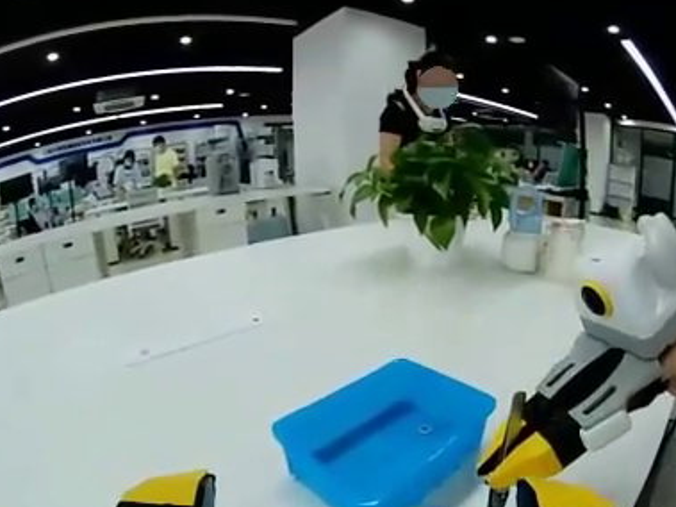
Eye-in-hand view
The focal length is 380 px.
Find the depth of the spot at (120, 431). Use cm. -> It's 34.1cm away.
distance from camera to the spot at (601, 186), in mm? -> I'd say 4675mm.
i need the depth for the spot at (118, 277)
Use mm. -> Roughly 938mm from the viewpoint.
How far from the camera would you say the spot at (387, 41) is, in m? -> That's 2.936m.
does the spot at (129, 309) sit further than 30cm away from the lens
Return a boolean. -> True
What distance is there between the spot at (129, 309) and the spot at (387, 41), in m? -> I'd say 3.104m.
